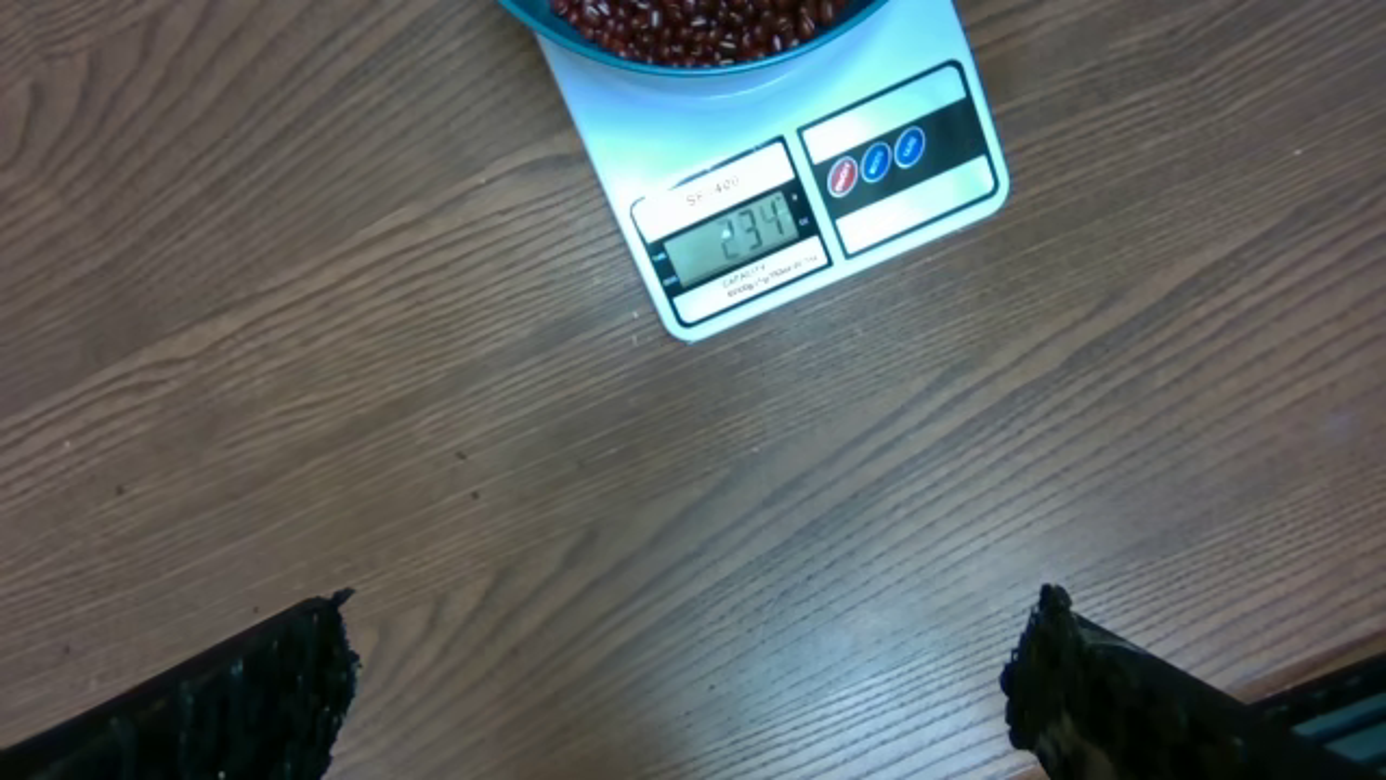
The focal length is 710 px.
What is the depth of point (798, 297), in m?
0.307
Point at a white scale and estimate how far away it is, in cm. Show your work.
Location: (791, 170)
Edges: (608, 196), (966, 43)
Span in pixels = sqrt((966 - 608)**2 + (196 - 43)**2) = 389 px
True span ~ 15.3 cm
Distance from the camera = focal length * true span / span in pixels = 710 * 15.3 / 389 = 27.9 cm
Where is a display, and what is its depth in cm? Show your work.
Location: (748, 230)
Edges: (673, 264), (789, 214)
Span in pixels = sqrt((789 - 673)**2 + (264 - 214)**2) = 126 px
True span ~ 5.1 cm
Distance from the camera = focal length * true span / span in pixels = 710 * 5.1 / 126 = 28.7 cm
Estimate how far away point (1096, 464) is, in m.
0.312
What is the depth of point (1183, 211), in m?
0.297
